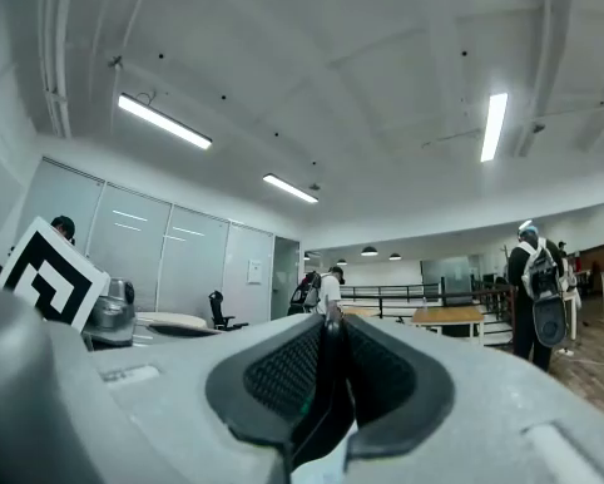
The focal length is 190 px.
Range to point (350, 271)?
A. 696 centimetres B. 403 centimetres C. 1205 centimetres
A
which of point (374, 129) and point (226, 172) does the camera see from farther away
A. point (374, 129) B. point (226, 172)
B
In terms of distance from the camera, does point (381, 231) exceed point (325, 184)?
A. Yes B. No
B
Which has more distance from the camera: point (162, 201) or point (244, 272)?
A. point (244, 272) B. point (162, 201)
A
Using depth, how far is point (381, 231) from point (350, 271)?
A. 361 centimetres B. 193 centimetres C. 677 centimetres D. 1268 centimetres
A
How long would a straight line from point (325, 184) to point (374, 129) be?
A. 1108 centimetres B. 183 centimetres C. 608 centimetres D. 334 centimetres
B
